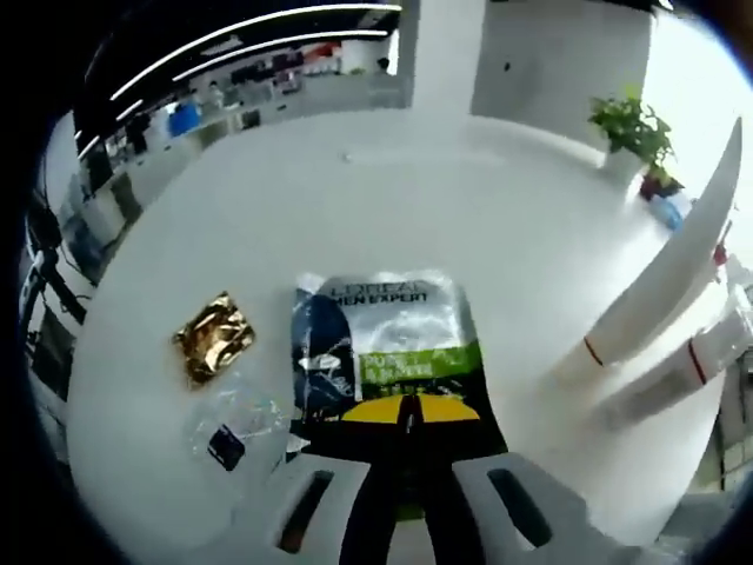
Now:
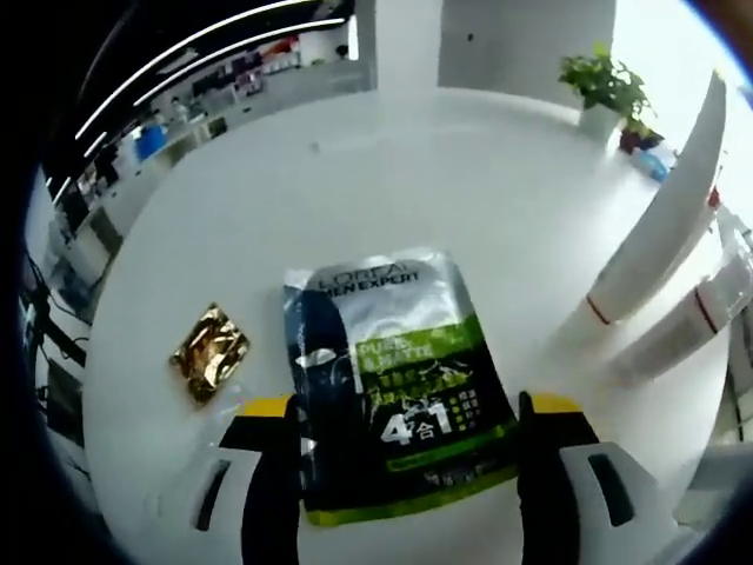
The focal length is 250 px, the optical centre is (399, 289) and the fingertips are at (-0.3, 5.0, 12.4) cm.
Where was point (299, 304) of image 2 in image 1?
[309, 308]
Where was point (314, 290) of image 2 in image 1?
[325, 296]
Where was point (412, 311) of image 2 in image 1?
[417, 330]
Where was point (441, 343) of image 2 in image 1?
[442, 363]
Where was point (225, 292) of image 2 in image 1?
[237, 284]
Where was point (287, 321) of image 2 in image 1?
[295, 323]
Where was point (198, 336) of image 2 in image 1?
[204, 319]
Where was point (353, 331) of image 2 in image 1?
[359, 341]
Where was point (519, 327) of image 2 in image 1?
[518, 358]
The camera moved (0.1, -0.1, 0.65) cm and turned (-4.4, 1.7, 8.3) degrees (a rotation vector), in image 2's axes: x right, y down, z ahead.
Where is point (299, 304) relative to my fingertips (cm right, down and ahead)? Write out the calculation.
Same point in image 1: (309, 308)
Lens distortion: small
With the camera's turn undone = (309, 308) rotated by (4.4, -1.7, -8.3) degrees = (303, 302)
Disparity in x = 303 - 299 = 4 px, too small to triangulate
Estimated depth ≈ 15.2 cm
Right of the camera ≈ -6.5 cm
Down from the camera ≈ 0.9 cm
From the fingertips = (right, down, depth) - fingertips = (-6.5, 0.9, 15.2) - (-0.3, 5.0, 12.4) = (-6.2, -4.1, 2.8) cm
If I closed now, would that point be between the fingertips? no
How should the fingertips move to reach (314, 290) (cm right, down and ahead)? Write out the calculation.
Same point in image 1: (325, 296)
Lens distortion: small
With the camera's turn undone = (325, 296) rotated by (4.4, -1.7, -8.3) degrees = (317, 288)
Disparity in x = 317 - 314 = 3 px, too small to triangulate
Estimated depth ≈ 15.8 cm
Right of the camera ≈ -5.6 cm
Down from the camera ≈ 0.0 cm
From the fingertips = (right, down, depth) - fingertips = (-5.6, 0.0, 15.8) - (-0.3, 5.0, 12.4) = (-5.3, -5.0, 3.4) cm
If I closed now, would that point be between the fingertips? no
